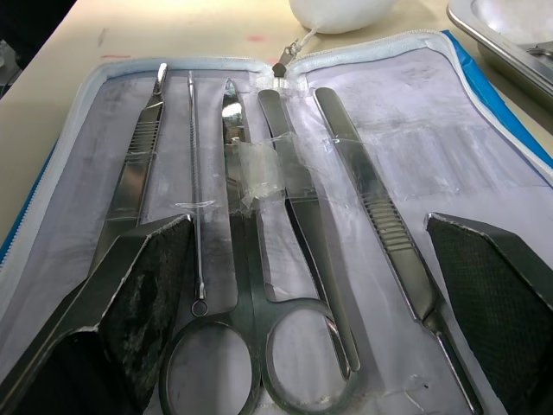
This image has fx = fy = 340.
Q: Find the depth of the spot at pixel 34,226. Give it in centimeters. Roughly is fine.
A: about 10 centimeters
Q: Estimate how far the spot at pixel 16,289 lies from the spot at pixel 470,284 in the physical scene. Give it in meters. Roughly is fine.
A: about 0.12 meters
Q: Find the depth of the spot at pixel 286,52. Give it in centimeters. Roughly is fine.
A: about 17 centimeters
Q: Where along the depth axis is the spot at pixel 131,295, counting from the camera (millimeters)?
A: about 63 millimeters
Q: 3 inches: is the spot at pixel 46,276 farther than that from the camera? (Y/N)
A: Y
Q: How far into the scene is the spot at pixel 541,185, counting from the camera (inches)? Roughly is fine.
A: about 4 inches
